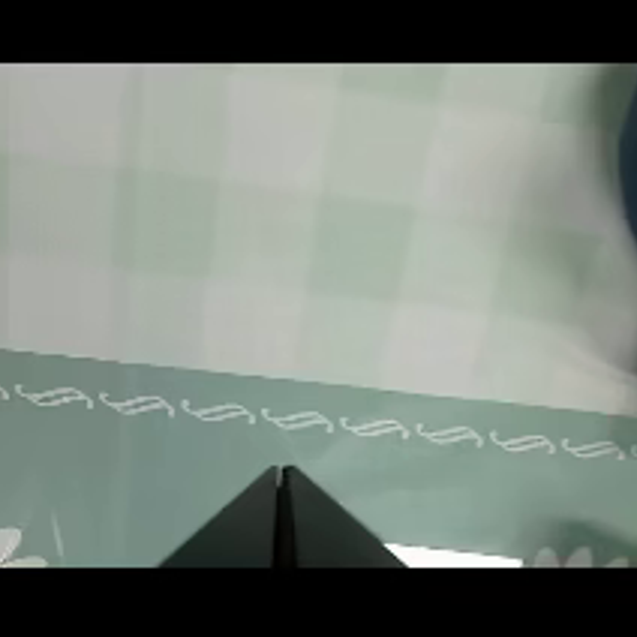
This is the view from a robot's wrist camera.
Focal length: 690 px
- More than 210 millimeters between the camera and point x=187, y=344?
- yep
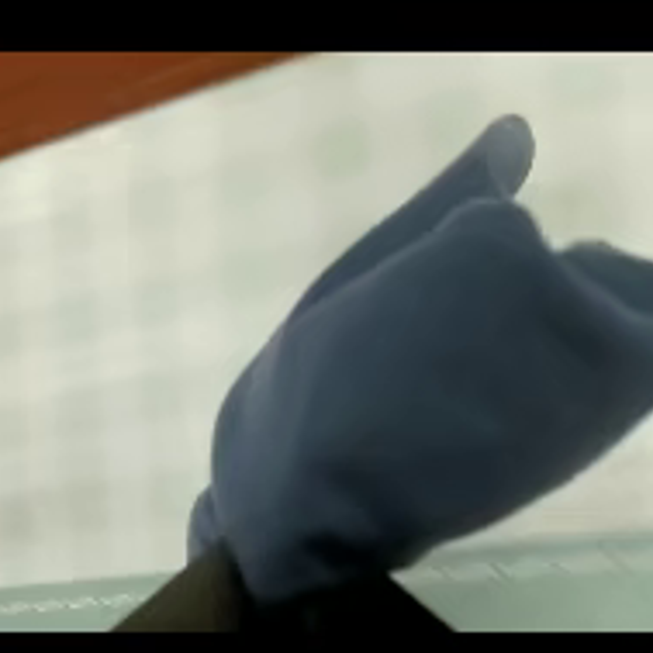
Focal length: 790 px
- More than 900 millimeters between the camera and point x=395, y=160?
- nope
